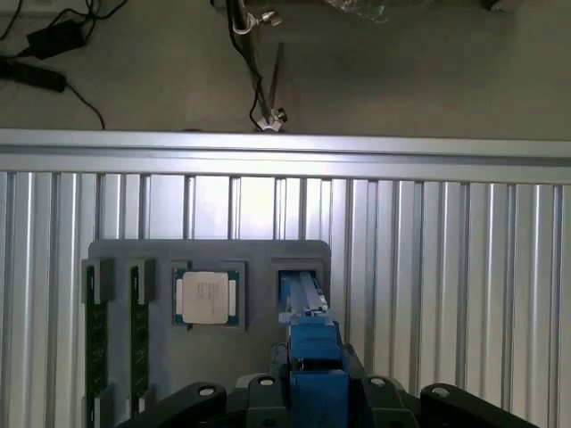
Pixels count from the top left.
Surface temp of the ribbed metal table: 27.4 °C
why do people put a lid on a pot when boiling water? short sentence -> The lid traps heat so the water boils faster.
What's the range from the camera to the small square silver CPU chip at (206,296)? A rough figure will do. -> 28 cm
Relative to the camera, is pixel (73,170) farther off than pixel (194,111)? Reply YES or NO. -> NO
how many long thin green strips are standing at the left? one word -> Two
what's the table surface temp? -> 27.4 °C
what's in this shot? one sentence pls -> A blue and black gripper reaches over a grey fixture holding a CPU and memory sticks, on a ribbed metal table with some cables on the floor beyond.
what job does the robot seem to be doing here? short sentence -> It seems to be handling computer parts in a fixture.
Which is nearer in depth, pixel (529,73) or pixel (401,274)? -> pixel (401,274)
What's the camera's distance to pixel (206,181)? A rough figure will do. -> 30 cm
